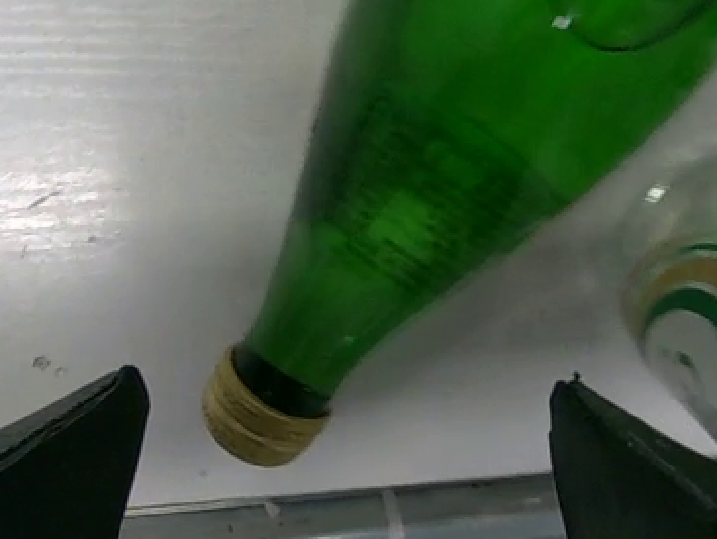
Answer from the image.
(1) What's the camera depth reading for the surface at column 496, row 2?
Solution: Depth: 12.3cm.
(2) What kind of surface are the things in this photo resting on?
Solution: They are on a smooth, pale grey-white surface with a few marks on it.
(3) The surface at column 433, row 28 or the surface at column 177, row 316: which one is farther away from the camera?
Solution: The surface at column 177, row 316 is further away.
(4) What's the depth of the green bottle at column 506, row 142 in this frame?
Solution: 13.2cm, roughly.
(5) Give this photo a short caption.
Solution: Green bottle between dark gripper fingers
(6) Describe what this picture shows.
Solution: A green bottle with a gold-coloured cap lies on a pale surface, with dark gripper fingers at the lower corners and part of a clear object with a green and tan band at the right edge.
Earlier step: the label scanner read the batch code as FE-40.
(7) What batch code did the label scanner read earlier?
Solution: The label scanner read the batch code FE-40.
(8) Using depth, how far is the surface at column 433, row 28 from the green bottle at column 506, row 142?
Solution: 2.3cm or so.
